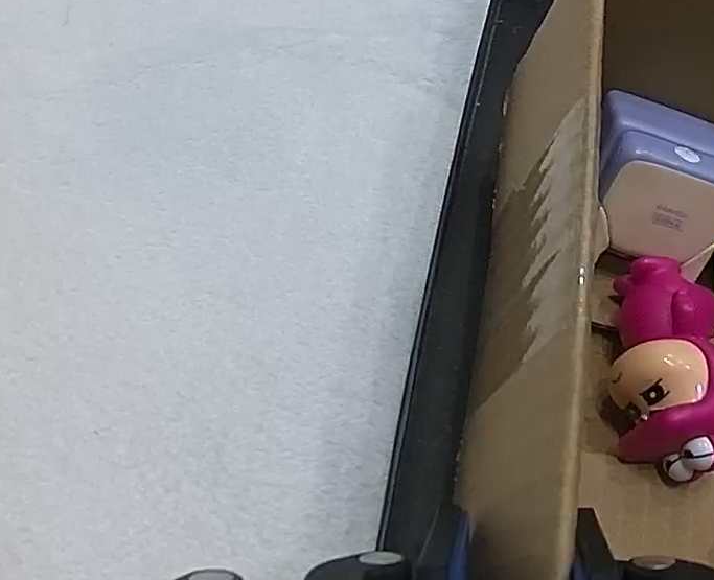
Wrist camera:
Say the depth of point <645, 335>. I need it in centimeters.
20.5 centimeters.
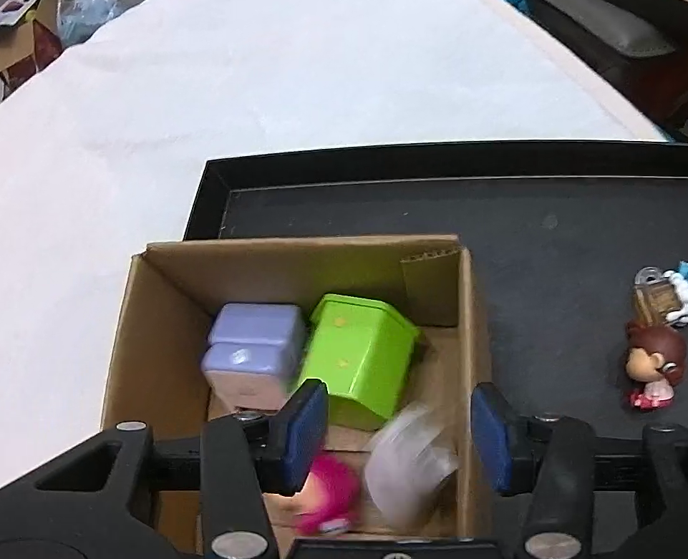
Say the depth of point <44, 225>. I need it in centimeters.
40.3 centimeters.
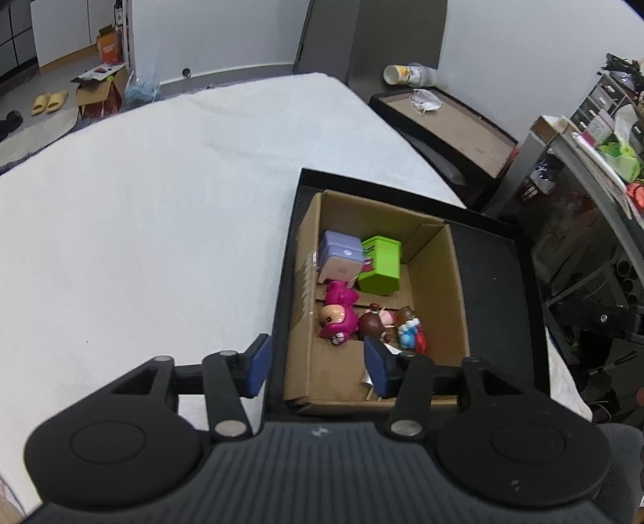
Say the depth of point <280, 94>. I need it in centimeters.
54.2 centimeters.
